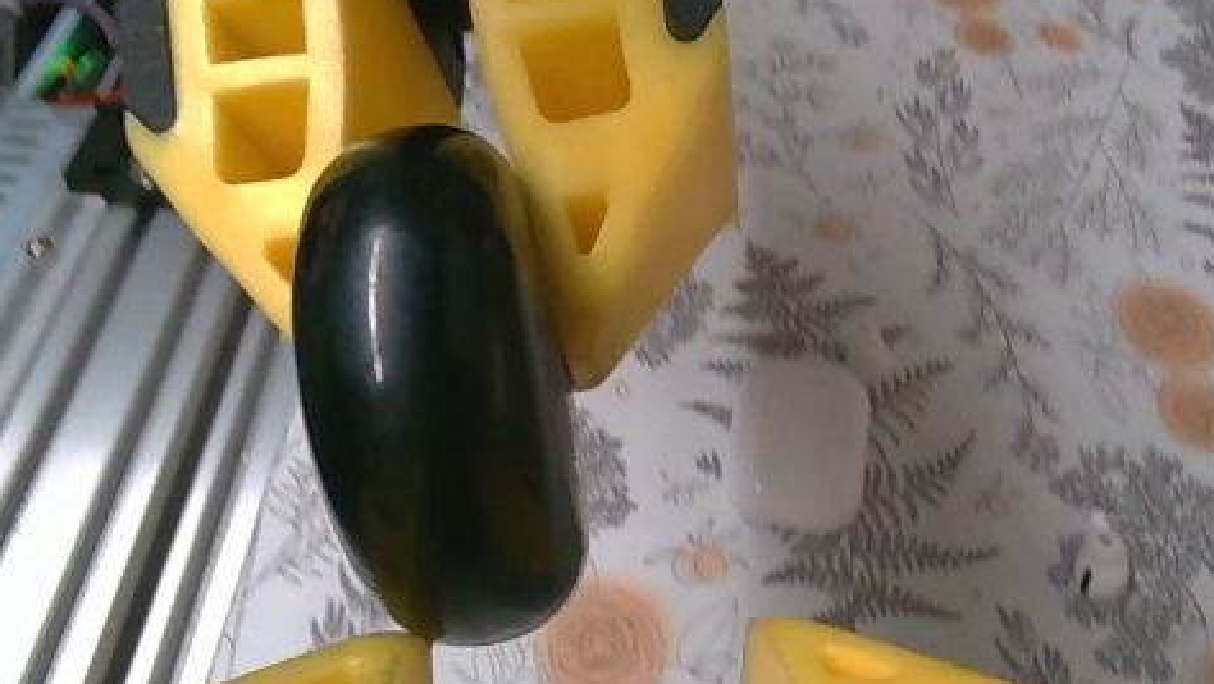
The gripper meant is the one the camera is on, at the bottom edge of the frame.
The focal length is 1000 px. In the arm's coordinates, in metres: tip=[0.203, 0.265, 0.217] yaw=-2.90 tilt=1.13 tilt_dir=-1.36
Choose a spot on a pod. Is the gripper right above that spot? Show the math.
Pod: pixel (441, 380)
Spot straight below the gripper: (588, 669)
Gap right in the image ≈ -0.013 m
Gap up in the image ≈ 0.014 m
Image right, in the arm's axes = (cos(yaw), sin(yaw)) = (cos(-2.90), sin(-2.90)) = (-0.971, -0.239)
Image up, in the arm's axes = (-sin(yaw), cos(yaw)) = (0.239, -0.971)
Move = gap right × image right + gap up × image up = -0.013 × (-0.971, -0.239) + 0.014 × (0.239, -0.971) = (0.016, -0.010) m
New position = tip + move = (0.203, 0.265) + (0.016, -0.010) = (0.219, 0.255) m
Distance to move = √(0.016² + (-0.010)²) = 0.019 m
Lined up (within 0.02 m)? 0.019 < 0.02, so yes
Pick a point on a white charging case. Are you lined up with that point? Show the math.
White charging case: pixel (800, 444)
Spot straight below the gripper: (588, 669)
Gap right in the image ≈ 0.085 m
Gap up in the image ≈ 0.135 m
Image right, in the arm's axes = (cos(yaw), sin(yaw)) = (cos(-2.90), sin(-2.90)) = (-0.971, -0.239)
Image up, in the arm's axes = (-sin(yaw), cos(yaw)) = (0.239, -0.971)
Move = gap right × image right + gap up × image up = 0.085 × (-0.971, -0.239) + 0.135 × (0.239, -0.971) = (-0.050, -0.151) m
New position = tip + move = (0.203, 0.265) + (-0.050, -0.151) = (0.153, 0.114) m
Distance to move = √((-0.050)² + (-0.151)²) = 0.159 m
Lined up (within 0.02 m)? 0.159 ≥ 0.02, so no
